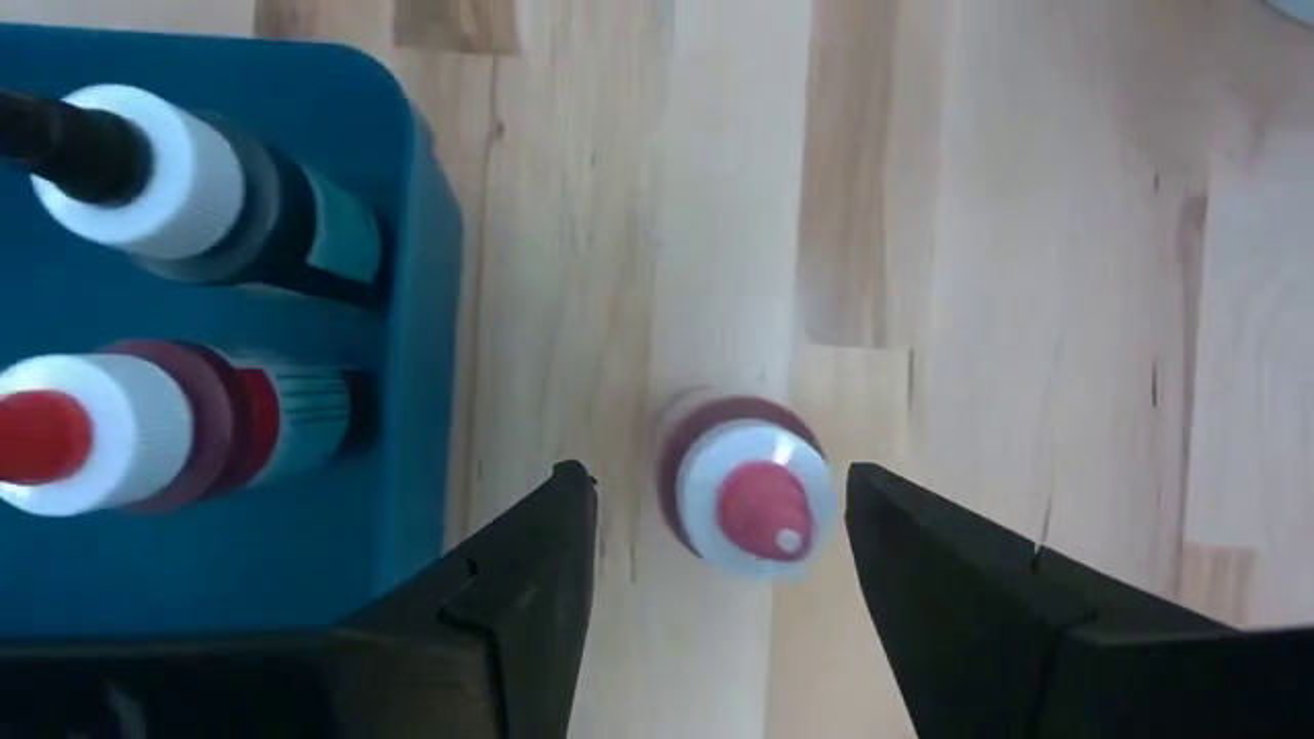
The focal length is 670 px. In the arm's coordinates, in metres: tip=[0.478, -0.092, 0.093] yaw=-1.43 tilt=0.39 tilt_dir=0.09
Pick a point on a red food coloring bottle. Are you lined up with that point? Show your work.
Red food coloring bottle: at (748, 503)
Where the gripper would land: (723, 485)
Error right in the picture ≈ 0.004 m
Error up in the picture ≈ -0.003 m
Picture right, in the arm's axes = (cos(yaw), sin(yaw)) = (cos(-1.43), sin(-1.43)) = (0.140, -0.990)
Picture up, in the arm's axes = (-sin(yaw), cos(yaw)) = (0.990, 0.140)
Move = error right * picture right + error up * picture up = 0.004 * (0.140, -0.990) + (-0.003) * (0.990, 0.140) = (-0.002, -0.004) m
Goal = tip + move = (0.478, -0.092) + (-0.002, -0.004) = (0.476, -0.096) m
Distance to move = sqrt((-0.002)^2 + (-0.004)^2) = 0.004 m
Lined up (within 0.02 m)? 0.004 < 0.02, so yes
